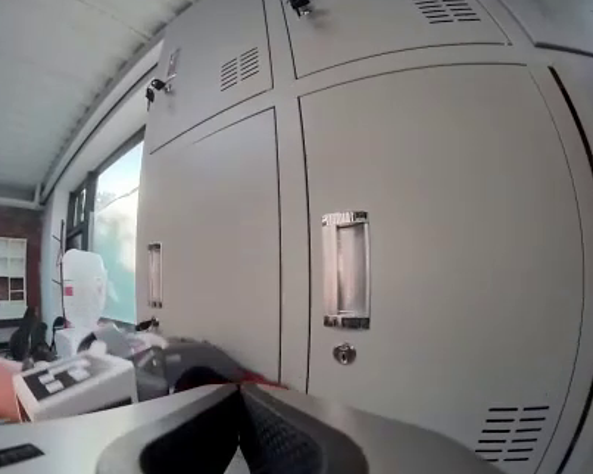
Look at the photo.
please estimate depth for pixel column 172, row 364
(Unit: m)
0.14 m
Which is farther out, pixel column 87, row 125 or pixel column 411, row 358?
Pixel column 87, row 125
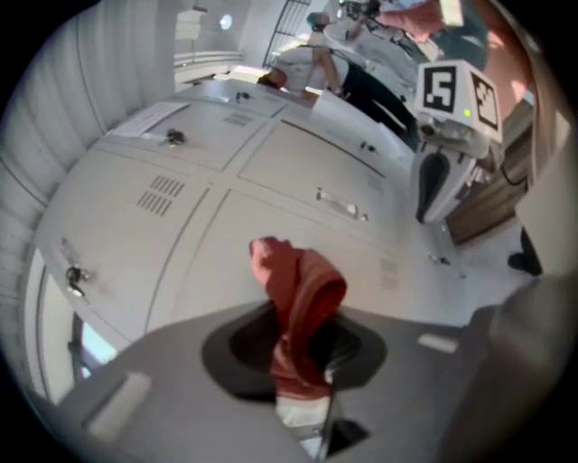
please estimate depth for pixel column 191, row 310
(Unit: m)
0.13 m
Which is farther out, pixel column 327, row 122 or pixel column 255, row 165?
Pixel column 327, row 122
